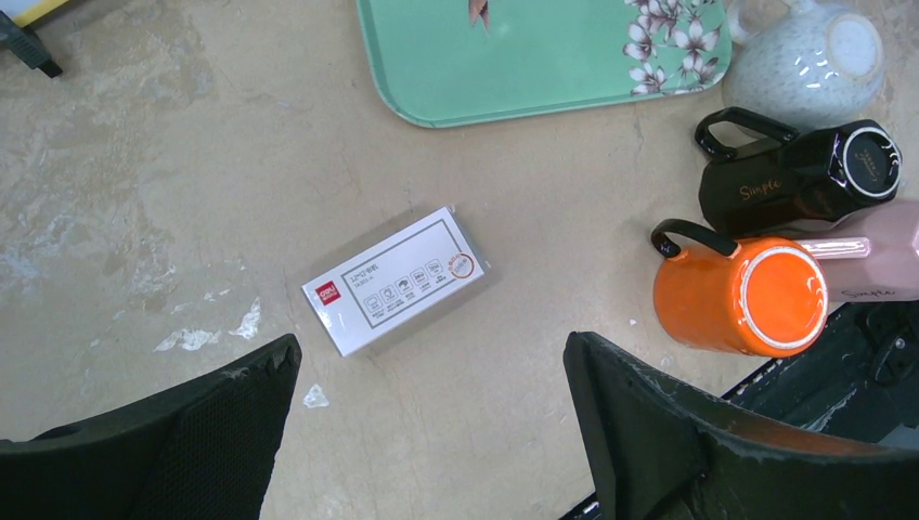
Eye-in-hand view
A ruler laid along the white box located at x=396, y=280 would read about 110 millimetres.
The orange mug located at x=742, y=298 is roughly 81 millimetres across.
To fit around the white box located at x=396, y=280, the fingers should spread 54 millimetres.
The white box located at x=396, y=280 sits 311 millimetres from the camera.
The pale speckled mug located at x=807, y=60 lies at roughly 335 millimetres from the camera.
